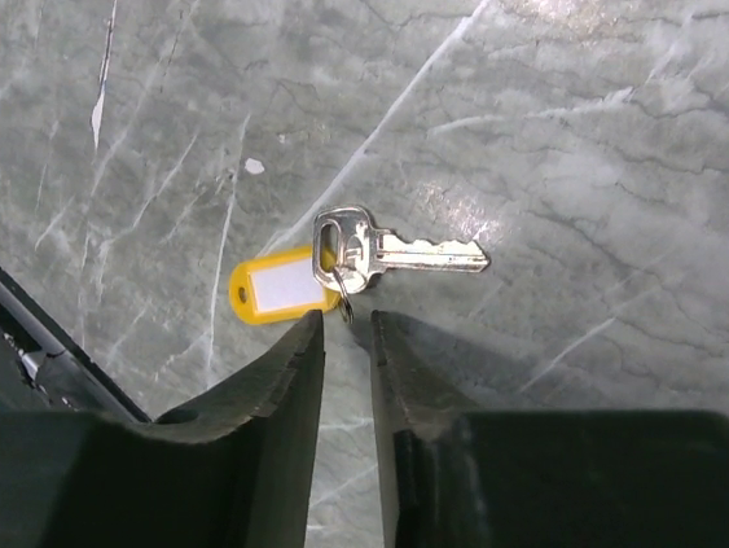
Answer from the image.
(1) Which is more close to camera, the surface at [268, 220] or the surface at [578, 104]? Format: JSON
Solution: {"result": "surface at [578, 104]"}
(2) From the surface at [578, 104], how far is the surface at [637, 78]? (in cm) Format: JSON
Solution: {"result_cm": 1.2}
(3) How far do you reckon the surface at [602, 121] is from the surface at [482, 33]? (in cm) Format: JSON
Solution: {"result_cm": 3.5}
